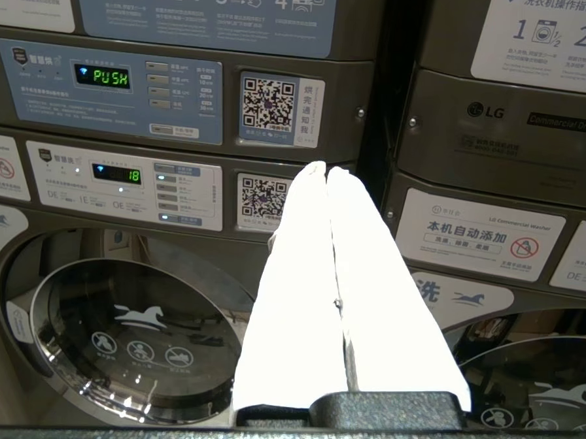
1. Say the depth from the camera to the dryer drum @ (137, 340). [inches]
~31.6 inches
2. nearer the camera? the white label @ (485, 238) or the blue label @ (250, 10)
The blue label
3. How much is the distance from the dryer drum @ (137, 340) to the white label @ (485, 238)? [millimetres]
~622 millimetres
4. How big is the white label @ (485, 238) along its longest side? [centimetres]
~19.2 centimetres
